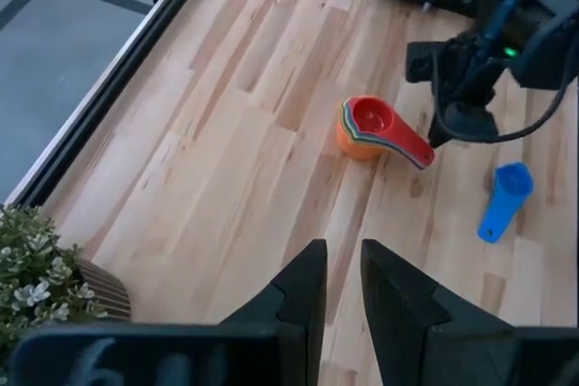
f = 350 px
left-right and up-down from the tool axis to the small potted plant at (25, 267) - 22.3 cm left; 7.9 cm down
range to the small potted plant at (25, 267) - 25.0 cm
